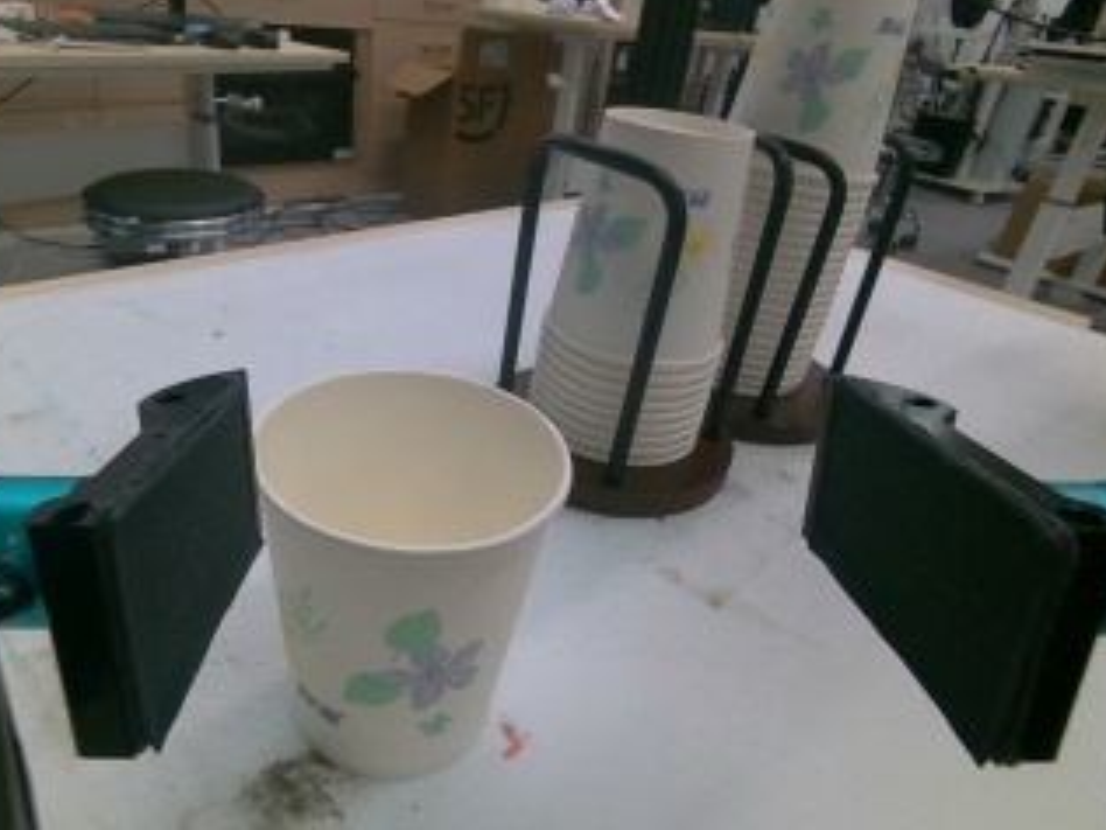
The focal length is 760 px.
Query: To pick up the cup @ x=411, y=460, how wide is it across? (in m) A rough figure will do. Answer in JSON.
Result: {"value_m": 0.05}
